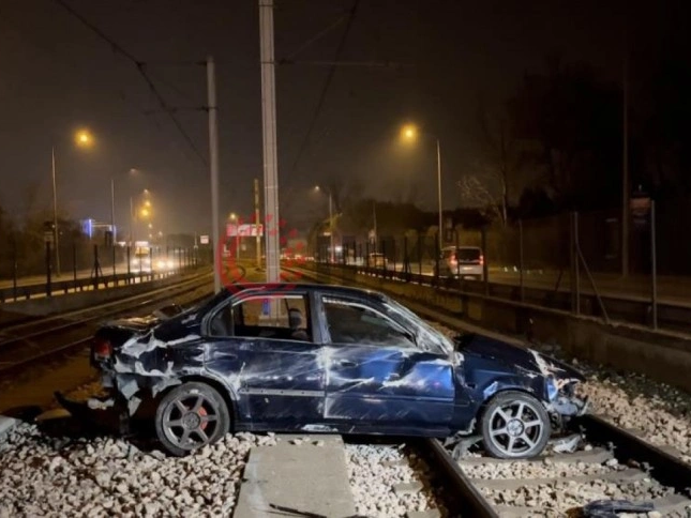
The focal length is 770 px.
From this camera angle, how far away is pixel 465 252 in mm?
36365

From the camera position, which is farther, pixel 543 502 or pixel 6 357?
pixel 6 357

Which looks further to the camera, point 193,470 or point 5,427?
point 5,427

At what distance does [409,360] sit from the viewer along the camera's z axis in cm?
718

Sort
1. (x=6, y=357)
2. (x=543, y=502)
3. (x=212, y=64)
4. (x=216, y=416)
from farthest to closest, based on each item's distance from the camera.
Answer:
(x=212, y=64)
(x=6, y=357)
(x=216, y=416)
(x=543, y=502)

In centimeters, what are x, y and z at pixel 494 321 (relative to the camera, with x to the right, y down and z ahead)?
(370, 156, 1914)

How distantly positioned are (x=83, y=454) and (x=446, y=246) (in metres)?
35.6

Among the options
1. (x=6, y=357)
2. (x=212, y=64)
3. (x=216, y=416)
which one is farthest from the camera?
(x=212, y=64)

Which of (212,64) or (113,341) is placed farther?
(212,64)

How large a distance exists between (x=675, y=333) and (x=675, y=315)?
5.56 m

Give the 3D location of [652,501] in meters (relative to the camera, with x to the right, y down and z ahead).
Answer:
(2.37, 1.87, 5.94)

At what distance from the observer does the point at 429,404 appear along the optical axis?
7140 millimetres

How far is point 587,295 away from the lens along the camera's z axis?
54.4ft

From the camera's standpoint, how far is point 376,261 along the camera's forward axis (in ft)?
151

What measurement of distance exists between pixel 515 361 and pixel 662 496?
5.94ft

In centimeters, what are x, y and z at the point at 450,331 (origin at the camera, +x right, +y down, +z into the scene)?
(249, 172, 1826)

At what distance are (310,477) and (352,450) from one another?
1.49 metres

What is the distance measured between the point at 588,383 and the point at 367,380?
5059mm

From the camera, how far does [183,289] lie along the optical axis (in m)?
46.2

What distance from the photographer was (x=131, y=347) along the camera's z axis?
7.12m

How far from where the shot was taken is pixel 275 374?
7112mm

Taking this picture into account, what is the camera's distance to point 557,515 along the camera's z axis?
18.7 ft

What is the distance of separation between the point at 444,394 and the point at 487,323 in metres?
12.7
